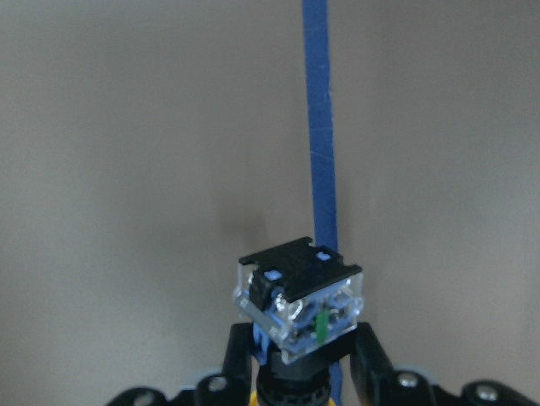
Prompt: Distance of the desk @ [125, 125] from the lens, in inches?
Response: About 6.2 in

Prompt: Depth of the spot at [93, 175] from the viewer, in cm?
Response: About 16.0 cm

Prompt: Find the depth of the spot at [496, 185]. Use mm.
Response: About 171 mm

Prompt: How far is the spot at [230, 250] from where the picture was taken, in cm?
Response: About 16.9 cm

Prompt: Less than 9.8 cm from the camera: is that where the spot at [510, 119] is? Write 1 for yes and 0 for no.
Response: 0

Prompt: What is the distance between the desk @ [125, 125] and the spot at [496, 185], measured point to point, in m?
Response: About 0.157 m

